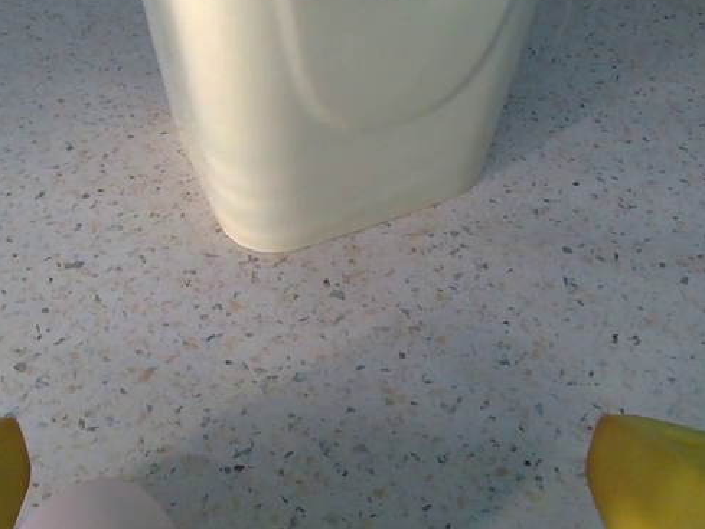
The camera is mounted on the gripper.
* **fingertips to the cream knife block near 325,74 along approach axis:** 97 mm
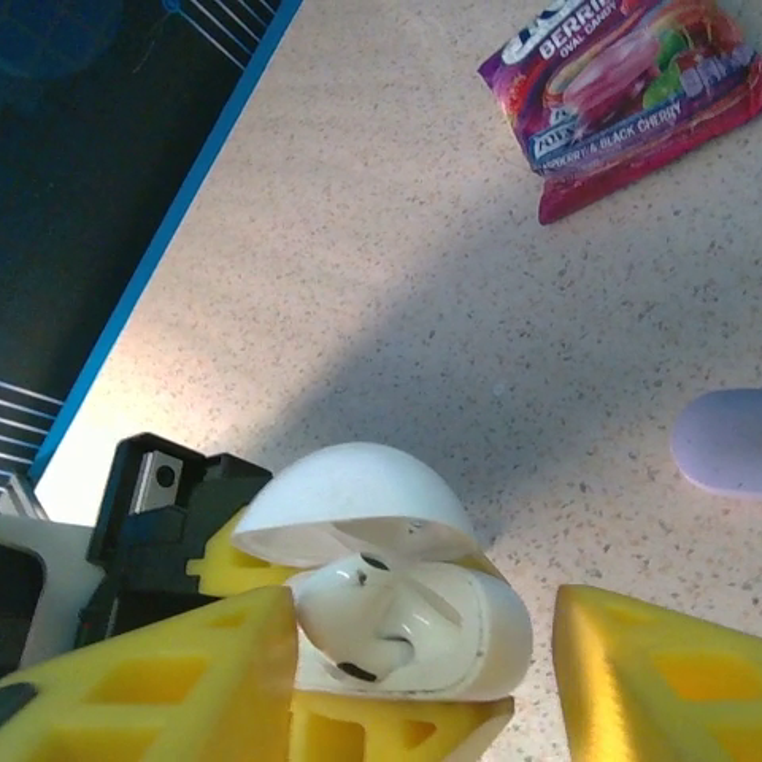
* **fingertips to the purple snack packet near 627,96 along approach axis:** 269 mm
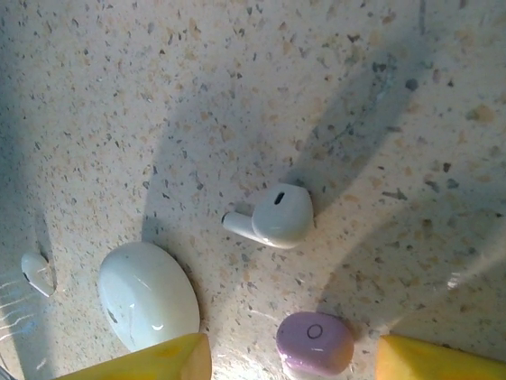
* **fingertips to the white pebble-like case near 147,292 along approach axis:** 30 mm
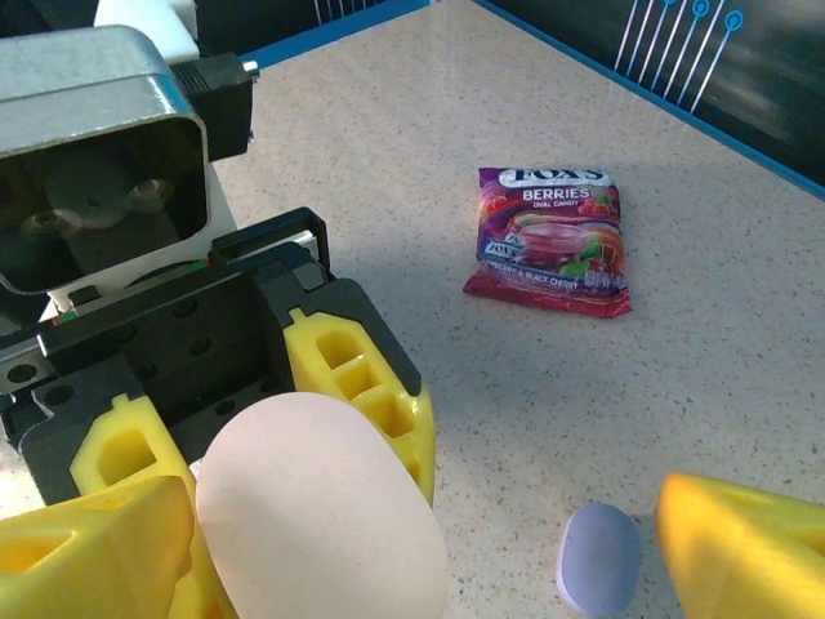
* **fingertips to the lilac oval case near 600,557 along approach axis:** 119 mm
